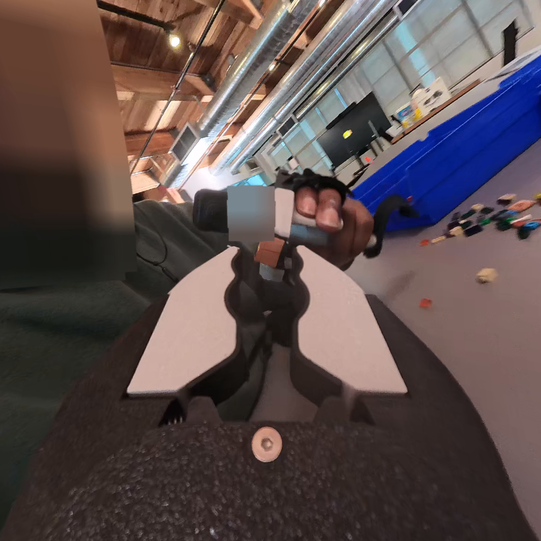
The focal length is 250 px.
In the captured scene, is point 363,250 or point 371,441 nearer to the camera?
point 371,441

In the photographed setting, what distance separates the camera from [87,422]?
2.21 inches

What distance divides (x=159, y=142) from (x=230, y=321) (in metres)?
5.229

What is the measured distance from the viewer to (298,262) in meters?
0.115

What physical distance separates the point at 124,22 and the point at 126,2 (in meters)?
0.209

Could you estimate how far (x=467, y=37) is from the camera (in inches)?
193.97

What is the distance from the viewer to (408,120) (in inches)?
101.43

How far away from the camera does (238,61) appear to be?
335.8 centimetres

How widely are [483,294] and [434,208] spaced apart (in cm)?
22.1

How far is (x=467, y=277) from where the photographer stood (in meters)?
0.253

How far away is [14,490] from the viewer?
160mm

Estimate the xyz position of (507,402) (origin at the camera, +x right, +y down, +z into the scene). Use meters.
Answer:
(0.133, 0.074, 0.146)

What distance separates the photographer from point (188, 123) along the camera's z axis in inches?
153.80

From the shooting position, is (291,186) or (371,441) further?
(291,186)

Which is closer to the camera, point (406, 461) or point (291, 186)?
point (406, 461)

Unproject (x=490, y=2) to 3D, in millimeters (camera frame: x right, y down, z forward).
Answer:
(4009, -4890, 4621)

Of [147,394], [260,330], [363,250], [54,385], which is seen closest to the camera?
[147,394]

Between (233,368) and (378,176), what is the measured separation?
24.84 inches

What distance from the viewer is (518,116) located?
1.345 feet

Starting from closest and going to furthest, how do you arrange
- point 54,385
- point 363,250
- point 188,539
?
point 188,539
point 54,385
point 363,250

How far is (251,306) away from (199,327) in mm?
338

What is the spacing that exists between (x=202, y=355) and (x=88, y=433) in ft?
0.094

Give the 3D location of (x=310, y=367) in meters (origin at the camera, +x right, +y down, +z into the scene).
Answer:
(0.011, 0.026, 0.070)
